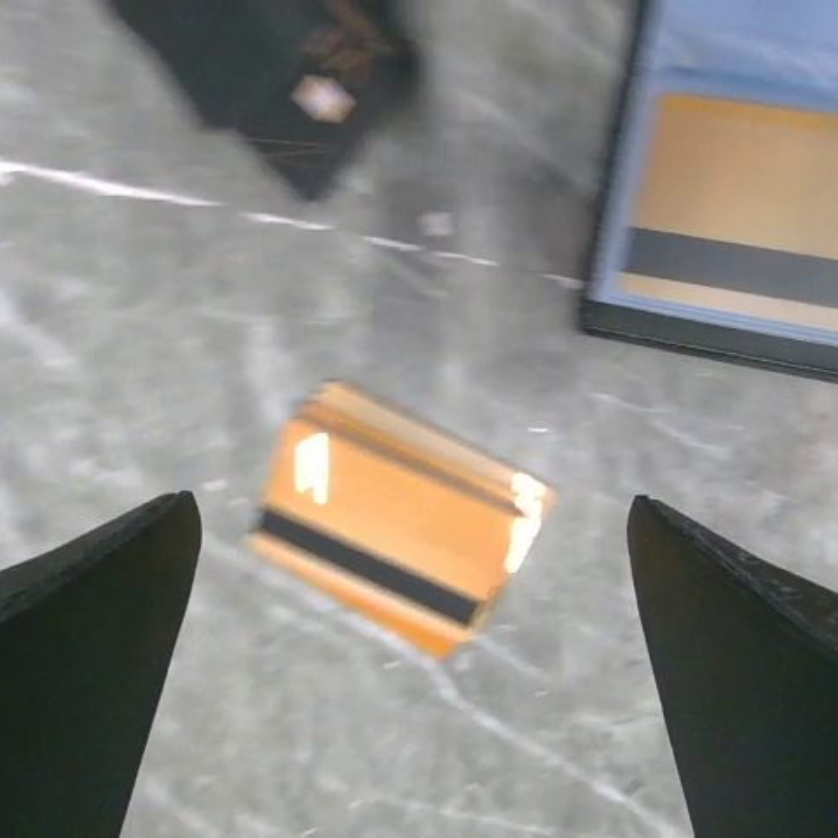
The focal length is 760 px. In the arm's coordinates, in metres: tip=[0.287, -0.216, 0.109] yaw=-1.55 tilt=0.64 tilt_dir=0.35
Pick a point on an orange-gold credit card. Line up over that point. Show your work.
Orange-gold credit card: pixel (398, 515)
Where the gripper would land: (498, 390)
Gap right in the picture ≈ -0.032 m
Gap up in the picture ≈ -0.044 m
Picture right, in the arm's axes = (cos(yaw), sin(yaw)) = (cos(-1.55), sin(-1.55)) = (0.021, -1.000)
Picture up, in the arm's axes = (-sin(yaw), cos(yaw)) = (1.000, 0.021)
Move = gap right · picture right + gap up · picture up = -0.032 · (0.021, -1.000) + (-0.044) · (1.000, 0.021) = (-0.045, 0.031) m
Goal = tip + move = (0.287, -0.216) + (-0.045, 0.031) = (0.242, -0.185) m
Length of the move = √((-0.045)² + 0.031²) = 0.055 m
Already lined up (within 0.02 m)? 0.055 ≥ 0.02, so no
